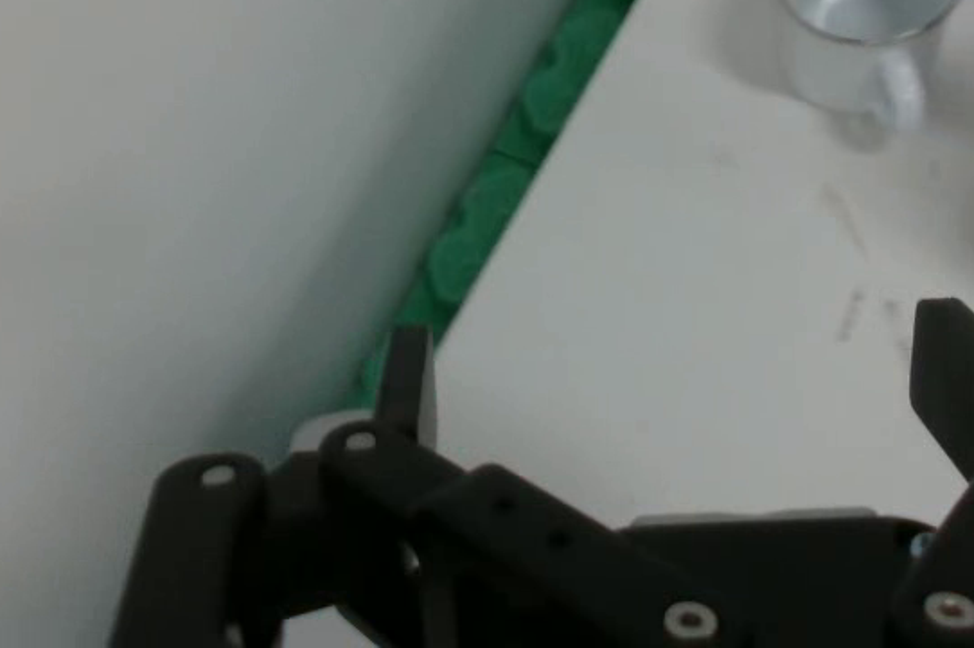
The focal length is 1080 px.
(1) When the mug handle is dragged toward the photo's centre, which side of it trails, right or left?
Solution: Right
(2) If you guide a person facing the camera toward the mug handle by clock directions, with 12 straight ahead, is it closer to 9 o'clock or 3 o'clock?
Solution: 9 o'clock
